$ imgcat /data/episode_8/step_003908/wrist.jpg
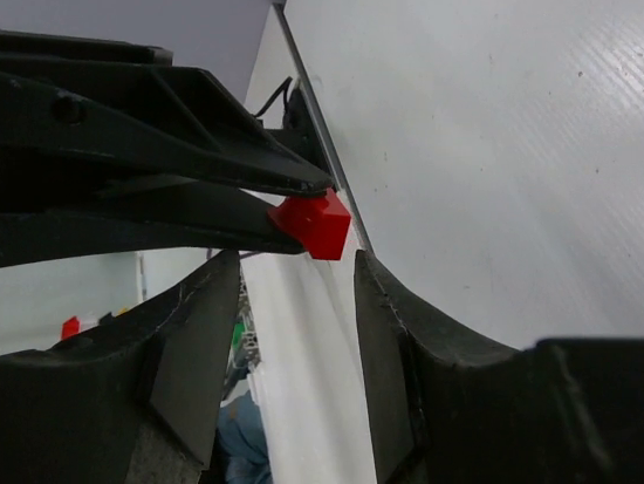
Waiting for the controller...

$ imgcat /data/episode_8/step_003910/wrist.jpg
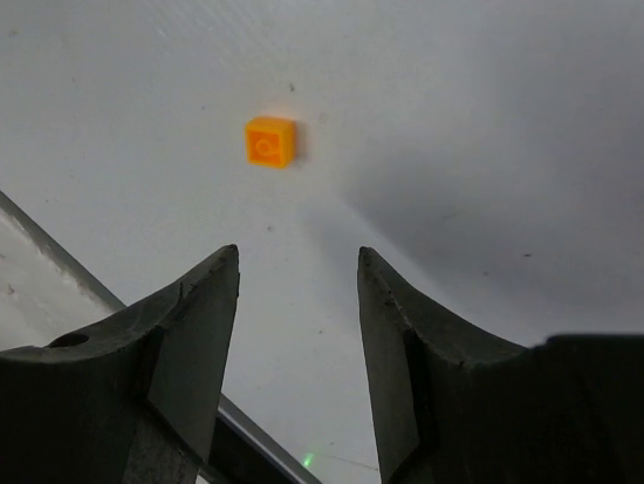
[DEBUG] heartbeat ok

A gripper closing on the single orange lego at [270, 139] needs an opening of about 1.9 cm.
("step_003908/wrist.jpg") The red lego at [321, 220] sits 14.2 cm from the camera.
